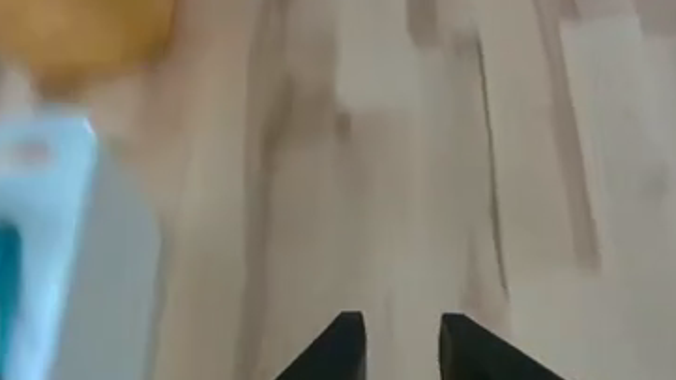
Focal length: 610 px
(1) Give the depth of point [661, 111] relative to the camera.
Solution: 310 mm.
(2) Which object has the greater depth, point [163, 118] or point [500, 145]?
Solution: Point [163, 118] is the more distant one.
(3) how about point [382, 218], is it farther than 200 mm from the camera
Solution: yes
